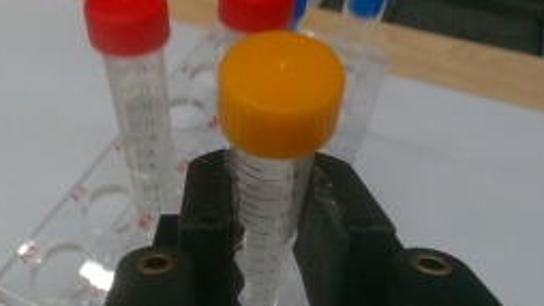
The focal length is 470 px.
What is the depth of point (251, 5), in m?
0.120
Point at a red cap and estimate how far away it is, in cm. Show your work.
Pixel: (127, 18)
Endpoints: (86, 18), (168, 18)
Apparent size = 168 − 86 = 82 px
Physical size ≈ 2.0 cm
Depth = focal length × physical size ÷ apparent size = 470 × 2.0 ÷ 82 = 11.5 cm
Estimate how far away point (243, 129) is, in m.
0.062
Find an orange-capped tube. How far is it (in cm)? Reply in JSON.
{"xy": [281, 69], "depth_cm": 6.1}
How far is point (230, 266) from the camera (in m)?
0.077
